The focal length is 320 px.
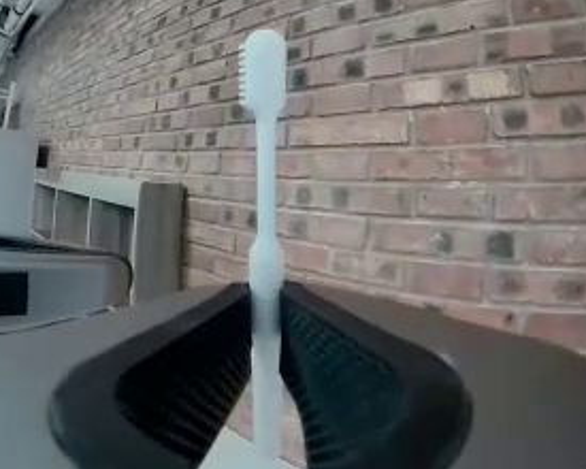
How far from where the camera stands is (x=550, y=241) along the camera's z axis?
0.404 metres

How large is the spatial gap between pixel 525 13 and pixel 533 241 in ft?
1.108

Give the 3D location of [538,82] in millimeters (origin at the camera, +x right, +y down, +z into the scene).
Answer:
(363, -192, 377)

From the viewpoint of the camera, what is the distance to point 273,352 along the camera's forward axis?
0.421 ft

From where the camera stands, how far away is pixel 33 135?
133.7 centimetres

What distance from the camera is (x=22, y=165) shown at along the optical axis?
1.326 m

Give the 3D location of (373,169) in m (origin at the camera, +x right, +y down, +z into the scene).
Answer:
(0.136, -0.104, 0.531)

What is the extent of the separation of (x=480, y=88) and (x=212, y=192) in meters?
0.586

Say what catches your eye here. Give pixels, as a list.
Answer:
- white toothbrush (261, 227)

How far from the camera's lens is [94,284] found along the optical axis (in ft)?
0.474

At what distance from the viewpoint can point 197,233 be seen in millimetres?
780

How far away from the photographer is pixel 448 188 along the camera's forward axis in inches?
18.57

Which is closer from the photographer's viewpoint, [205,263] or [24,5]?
[205,263]

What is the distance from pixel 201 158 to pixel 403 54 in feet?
1.703

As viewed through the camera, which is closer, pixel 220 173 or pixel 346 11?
pixel 346 11

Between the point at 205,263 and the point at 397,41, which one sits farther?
the point at 205,263

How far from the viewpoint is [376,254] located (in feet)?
1.793

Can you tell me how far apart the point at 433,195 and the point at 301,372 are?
441mm
